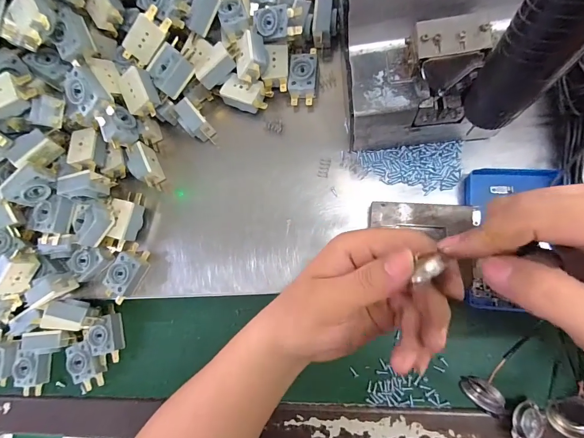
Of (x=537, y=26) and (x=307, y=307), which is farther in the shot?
(x=307, y=307)

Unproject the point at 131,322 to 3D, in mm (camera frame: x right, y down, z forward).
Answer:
(-172, 111, 351)

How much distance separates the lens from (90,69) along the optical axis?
0.982 ft

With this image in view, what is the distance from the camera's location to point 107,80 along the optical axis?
1.019 feet

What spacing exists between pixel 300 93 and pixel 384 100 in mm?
112

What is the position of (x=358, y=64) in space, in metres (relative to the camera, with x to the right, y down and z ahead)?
(0.048, -0.113, 0.238)

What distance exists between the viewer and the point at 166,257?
0.33 m

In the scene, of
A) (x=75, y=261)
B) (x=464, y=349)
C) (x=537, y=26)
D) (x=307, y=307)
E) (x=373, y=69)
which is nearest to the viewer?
(x=537, y=26)

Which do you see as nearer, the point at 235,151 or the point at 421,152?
the point at 421,152

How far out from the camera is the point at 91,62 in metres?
0.30

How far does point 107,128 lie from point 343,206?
23.4 cm

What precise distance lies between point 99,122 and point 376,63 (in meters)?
0.25

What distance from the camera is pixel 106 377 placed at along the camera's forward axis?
0.34 meters

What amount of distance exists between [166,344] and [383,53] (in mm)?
340

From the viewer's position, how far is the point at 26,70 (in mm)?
304

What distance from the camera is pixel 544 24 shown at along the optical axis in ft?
0.43

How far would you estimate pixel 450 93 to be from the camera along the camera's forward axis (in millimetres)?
227

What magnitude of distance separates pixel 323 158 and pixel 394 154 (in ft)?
0.21

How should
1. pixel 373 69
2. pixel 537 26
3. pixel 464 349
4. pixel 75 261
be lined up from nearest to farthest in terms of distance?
pixel 537 26, pixel 373 69, pixel 464 349, pixel 75 261

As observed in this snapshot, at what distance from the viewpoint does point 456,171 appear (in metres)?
0.29

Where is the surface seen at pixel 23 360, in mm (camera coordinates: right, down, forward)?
(-282, 148, 344)

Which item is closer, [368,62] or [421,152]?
[368,62]

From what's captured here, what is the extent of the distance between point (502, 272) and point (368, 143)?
6.24 inches
